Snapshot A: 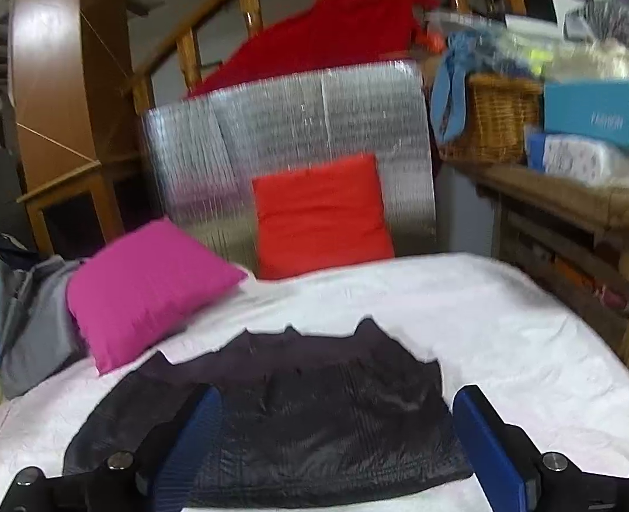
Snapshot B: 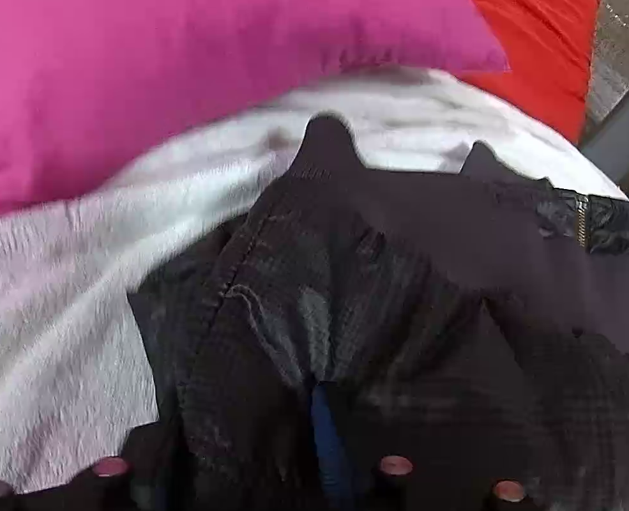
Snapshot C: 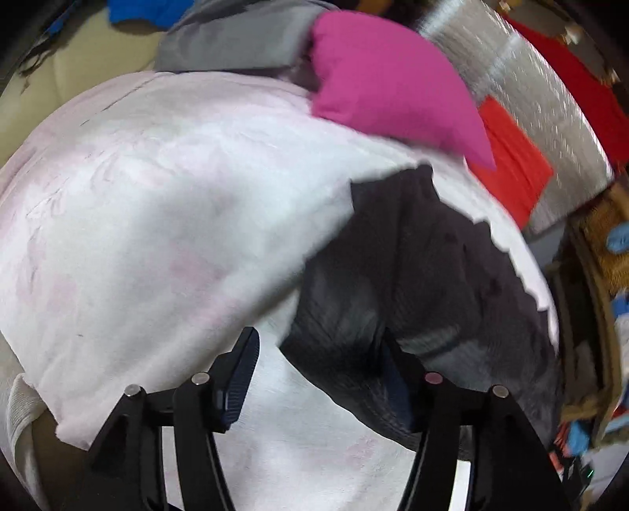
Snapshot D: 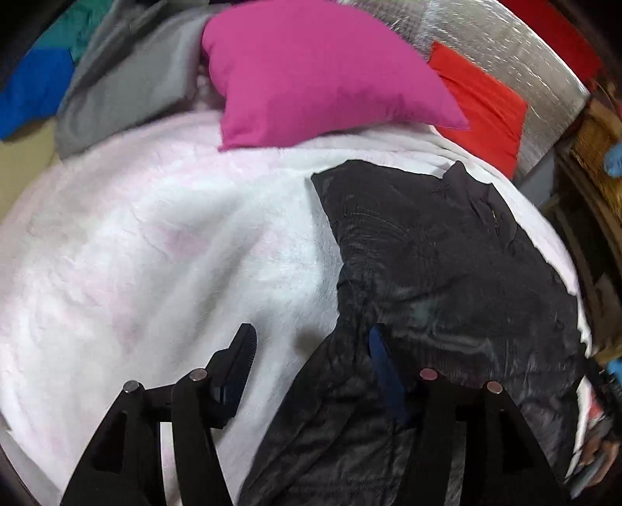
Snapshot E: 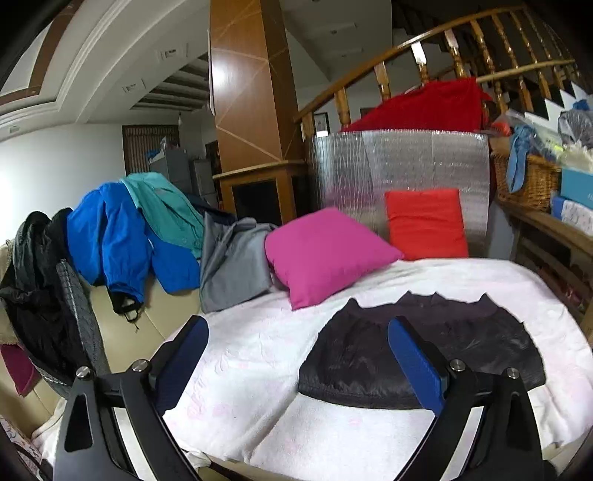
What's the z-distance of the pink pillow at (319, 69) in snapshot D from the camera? About 20.4 centimeters.
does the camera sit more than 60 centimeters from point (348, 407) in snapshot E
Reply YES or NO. NO.
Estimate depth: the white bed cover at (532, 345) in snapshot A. About 49.2 centimeters.
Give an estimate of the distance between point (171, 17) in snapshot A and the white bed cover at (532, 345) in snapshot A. About 441.6 centimeters.
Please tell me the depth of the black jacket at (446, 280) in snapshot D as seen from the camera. About 14.7 centimeters.
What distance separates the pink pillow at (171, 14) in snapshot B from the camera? About 14.6 centimeters.
